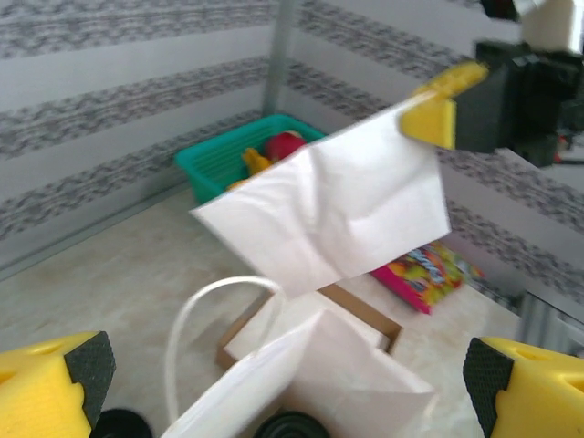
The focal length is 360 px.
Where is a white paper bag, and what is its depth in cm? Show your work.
Location: (353, 201)
Edges: (238, 254), (437, 163)
Apparent span = √((437 − 238)² + (254 − 163)²) = 219 px
True span ≈ 18.8 cm
Distance from the camera = focal length × true span ÷ apparent span = 360 × 18.8 ÷ 219 = 30.9 cm
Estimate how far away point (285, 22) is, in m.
0.80
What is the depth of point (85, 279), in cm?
58.0
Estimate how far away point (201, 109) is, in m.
0.77
